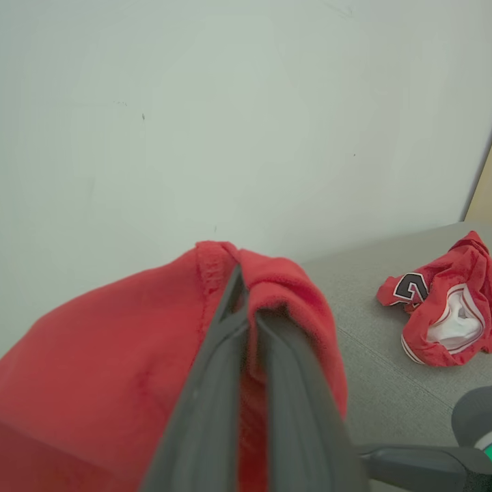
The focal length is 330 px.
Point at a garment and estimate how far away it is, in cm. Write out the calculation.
Position in the image: (445, 292)
Edge pixels: (427, 264), (476, 352)
Span in the image = √((476 − 427)² + (352 − 264)²) = 101 px
Real span ≈ 13.6 cm
Distance = focal length × real span / span in the image = 330 × 13.6 / 101 = 44.4 cm
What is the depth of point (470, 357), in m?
0.43
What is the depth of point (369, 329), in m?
0.51
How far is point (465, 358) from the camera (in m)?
0.43
